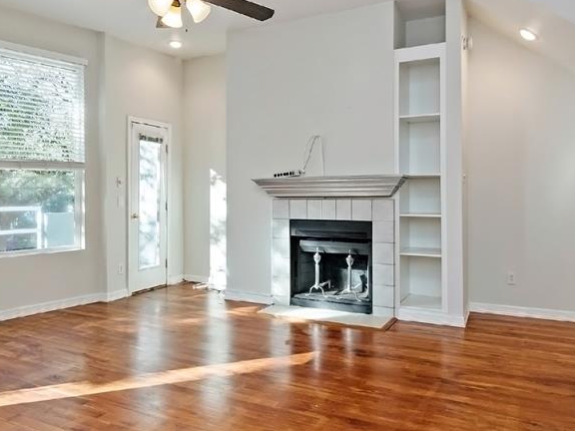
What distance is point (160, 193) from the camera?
21.7 ft

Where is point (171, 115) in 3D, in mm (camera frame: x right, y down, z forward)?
(-1556, -1347, 6673)

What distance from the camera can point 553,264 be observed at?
197 inches

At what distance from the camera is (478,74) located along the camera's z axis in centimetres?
523

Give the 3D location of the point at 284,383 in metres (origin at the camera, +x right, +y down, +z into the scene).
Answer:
(-0.03, 1.06, 3.31)

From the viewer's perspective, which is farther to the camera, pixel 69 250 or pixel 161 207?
pixel 161 207

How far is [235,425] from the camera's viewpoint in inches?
107

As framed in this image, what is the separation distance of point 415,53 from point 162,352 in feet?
11.5

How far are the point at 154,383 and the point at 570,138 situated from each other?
14.1 ft

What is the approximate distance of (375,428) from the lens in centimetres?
270

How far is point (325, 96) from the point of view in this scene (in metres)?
5.23

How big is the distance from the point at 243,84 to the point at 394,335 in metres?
3.14

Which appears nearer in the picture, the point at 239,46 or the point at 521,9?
the point at 521,9

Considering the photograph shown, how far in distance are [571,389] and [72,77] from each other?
5372 mm

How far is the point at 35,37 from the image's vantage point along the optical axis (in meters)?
5.13

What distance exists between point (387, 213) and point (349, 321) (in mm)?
1096

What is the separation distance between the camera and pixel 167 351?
3.95 meters

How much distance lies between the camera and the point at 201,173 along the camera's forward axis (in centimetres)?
683

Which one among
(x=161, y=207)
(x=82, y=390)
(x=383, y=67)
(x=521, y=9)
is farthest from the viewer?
(x=161, y=207)

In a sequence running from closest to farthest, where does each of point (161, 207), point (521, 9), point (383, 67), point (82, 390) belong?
point (82, 390), point (521, 9), point (383, 67), point (161, 207)

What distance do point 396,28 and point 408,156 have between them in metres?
1.30

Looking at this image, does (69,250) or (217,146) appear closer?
(69,250)

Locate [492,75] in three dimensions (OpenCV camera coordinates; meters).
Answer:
(2.09, -1.44, 5.16)
